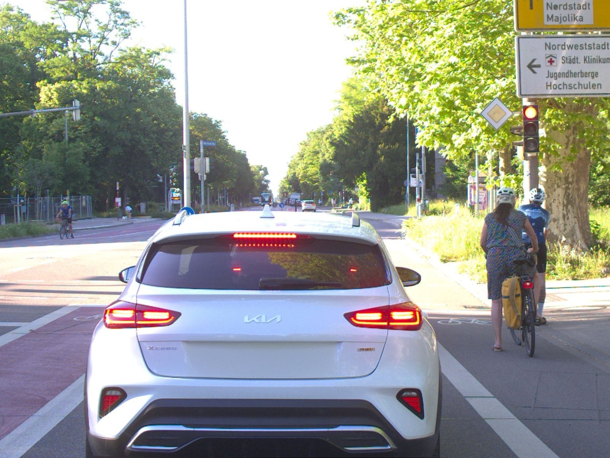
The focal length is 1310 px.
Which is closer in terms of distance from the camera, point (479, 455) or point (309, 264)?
point (309, 264)

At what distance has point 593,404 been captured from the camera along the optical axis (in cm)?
1037

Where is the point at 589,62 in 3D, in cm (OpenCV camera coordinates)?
(486, -282, 2216)

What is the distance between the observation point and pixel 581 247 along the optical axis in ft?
83.2

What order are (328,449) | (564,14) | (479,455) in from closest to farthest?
(328,449)
(479,455)
(564,14)

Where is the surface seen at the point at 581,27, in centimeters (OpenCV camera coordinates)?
(470, -340, 2215)

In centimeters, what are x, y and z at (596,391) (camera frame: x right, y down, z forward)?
(246, 137, 1101)

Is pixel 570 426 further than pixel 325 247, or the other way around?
pixel 570 426

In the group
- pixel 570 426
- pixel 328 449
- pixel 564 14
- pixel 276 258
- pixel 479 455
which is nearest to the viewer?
pixel 328 449

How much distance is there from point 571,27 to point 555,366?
10831 millimetres

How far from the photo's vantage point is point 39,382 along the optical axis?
11.2m

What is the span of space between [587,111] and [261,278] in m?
20.3

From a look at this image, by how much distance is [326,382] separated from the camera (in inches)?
240

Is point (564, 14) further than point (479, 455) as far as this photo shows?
Yes

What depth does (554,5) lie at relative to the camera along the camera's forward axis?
72.4ft

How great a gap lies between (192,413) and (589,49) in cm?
1741

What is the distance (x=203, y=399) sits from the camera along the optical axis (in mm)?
6104

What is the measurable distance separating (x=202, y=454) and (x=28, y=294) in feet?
51.2

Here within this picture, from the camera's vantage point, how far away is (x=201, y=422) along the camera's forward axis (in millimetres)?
6151

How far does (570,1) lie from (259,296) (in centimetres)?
1715

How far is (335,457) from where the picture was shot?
6107 millimetres

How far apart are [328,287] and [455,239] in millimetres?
27806

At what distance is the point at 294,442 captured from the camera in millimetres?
6048
